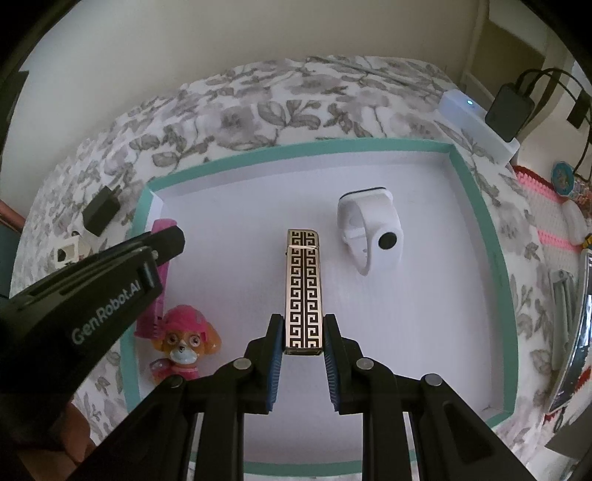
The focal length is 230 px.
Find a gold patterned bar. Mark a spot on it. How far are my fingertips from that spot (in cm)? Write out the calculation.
Where the fingertips would meet: pixel (301, 323), depth ≈ 12.9 cm
Gold patterned bar: pixel (303, 264), depth ≈ 13.3 cm
Ahead = object depth - fingertip depth = 13.3 - 12.9 = 0.4 cm
Right of the fingertips ≈ 0.1 cm
Down from the fingertips ≈ -3.4 cm
Total distance = √(ahead² + right² + down²) = √(0.4² + 0.1² + (-3.4)²) = 3.4 cm
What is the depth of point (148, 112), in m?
0.287
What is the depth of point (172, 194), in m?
0.192
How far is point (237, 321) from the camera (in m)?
0.152
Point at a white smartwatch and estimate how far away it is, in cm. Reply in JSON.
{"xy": [369, 222], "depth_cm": 10.3}
